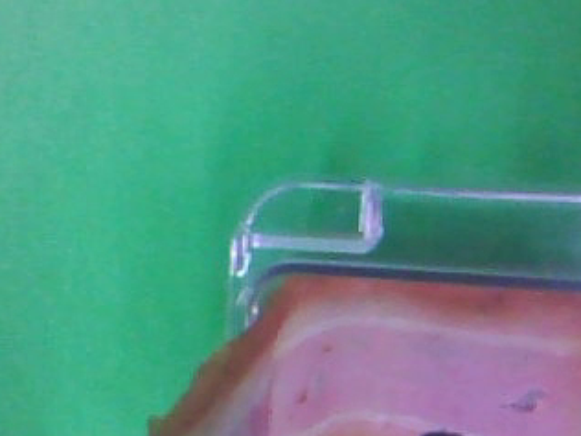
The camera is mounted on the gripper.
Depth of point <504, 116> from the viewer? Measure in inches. approximately 7.2 inches
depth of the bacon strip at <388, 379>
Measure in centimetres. approximately 17.2 centimetres
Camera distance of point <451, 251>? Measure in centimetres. approximately 18.7 centimetres
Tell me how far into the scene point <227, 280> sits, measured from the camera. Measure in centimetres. approximately 18.7 centimetres
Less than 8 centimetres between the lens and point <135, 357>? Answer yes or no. no
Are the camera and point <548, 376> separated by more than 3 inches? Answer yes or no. yes
